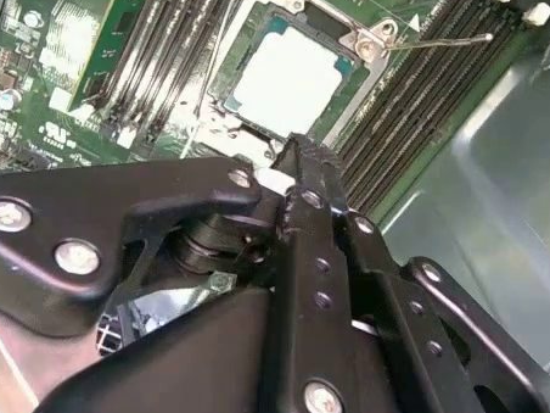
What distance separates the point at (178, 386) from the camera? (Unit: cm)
About 6.3cm.
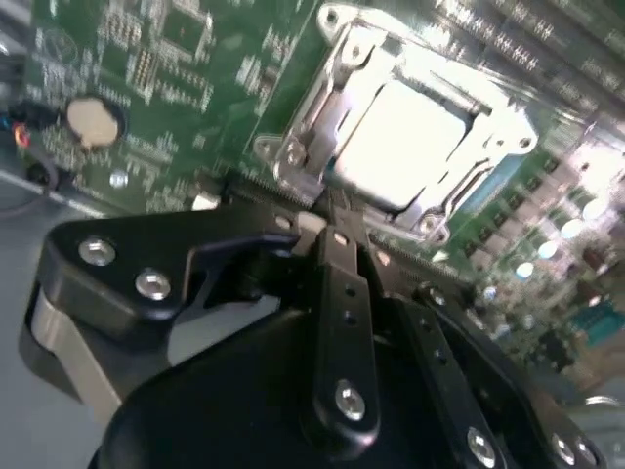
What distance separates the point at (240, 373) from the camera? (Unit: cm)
About 6.6cm.
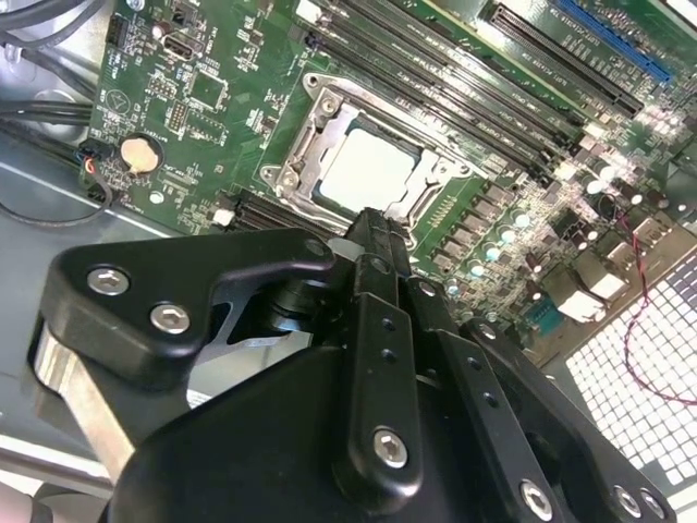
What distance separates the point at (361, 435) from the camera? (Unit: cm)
About 6.2cm.
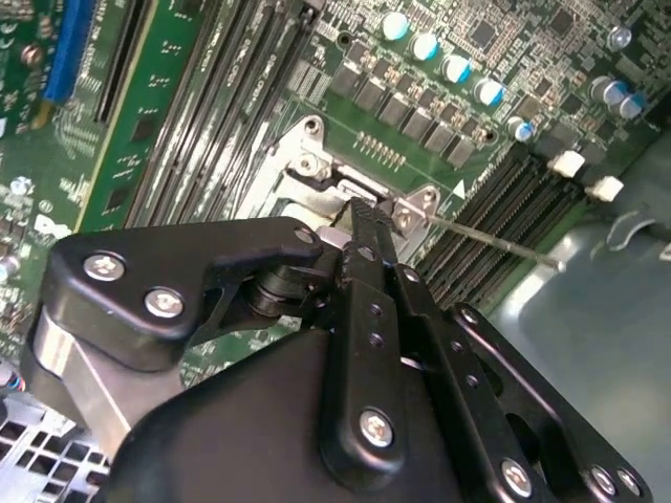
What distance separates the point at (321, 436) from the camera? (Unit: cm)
About 6.3cm.
